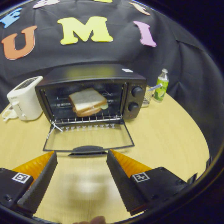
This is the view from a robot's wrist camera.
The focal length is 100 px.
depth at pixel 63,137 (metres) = 0.289
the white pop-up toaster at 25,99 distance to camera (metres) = 0.246
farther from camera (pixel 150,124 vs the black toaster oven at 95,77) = pixel 150,124
